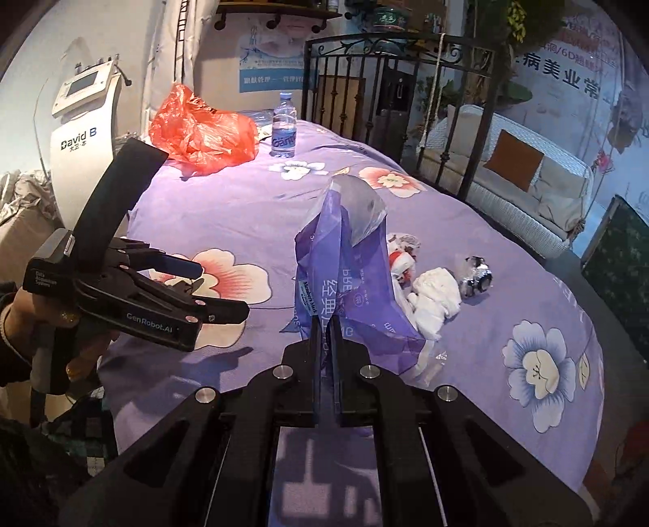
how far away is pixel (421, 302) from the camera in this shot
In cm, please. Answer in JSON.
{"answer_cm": 25.4}

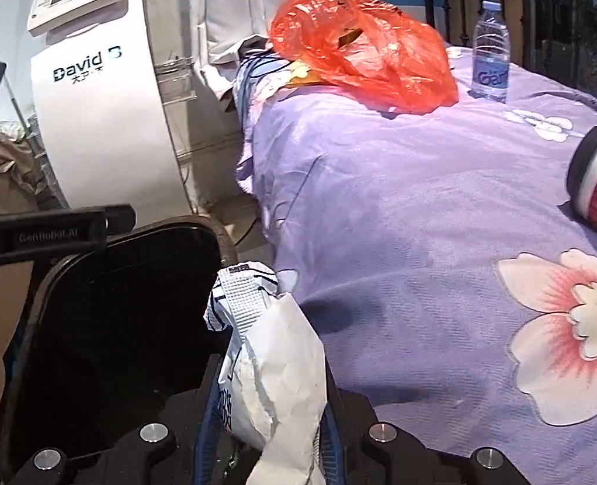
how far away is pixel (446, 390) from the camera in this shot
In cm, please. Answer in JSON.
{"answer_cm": 15.5}

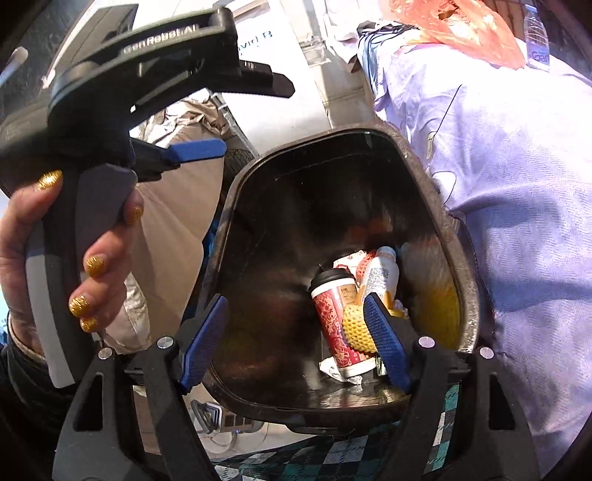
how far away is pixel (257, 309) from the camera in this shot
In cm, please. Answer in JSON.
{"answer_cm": 26.6}

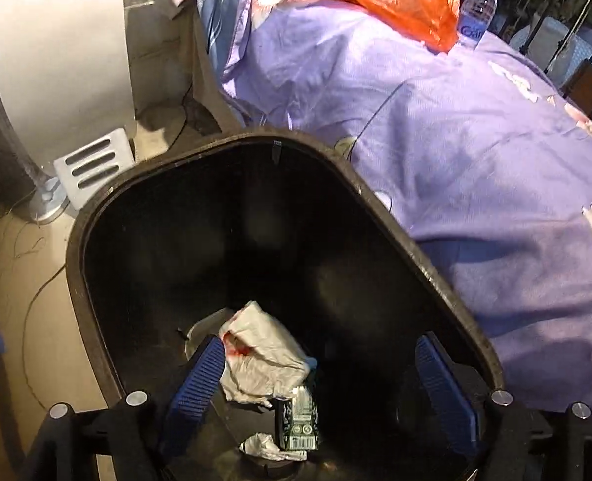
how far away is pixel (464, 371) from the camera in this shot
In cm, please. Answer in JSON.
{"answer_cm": 7.9}

